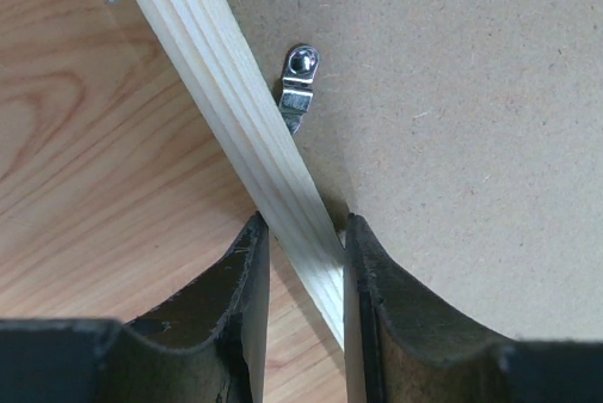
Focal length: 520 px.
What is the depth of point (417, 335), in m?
0.070
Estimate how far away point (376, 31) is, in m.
0.129
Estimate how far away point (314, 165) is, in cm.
14.3
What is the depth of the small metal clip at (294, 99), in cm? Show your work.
Real size ≈ 2.2 cm
Opposite edges: (289, 130), (305, 44)
Apparent size = √((305 − 289)² + (130 − 44)²) = 87 px
Distance = focal length × real size / apparent size = 520 × 2.2 / 87 = 13.1 cm
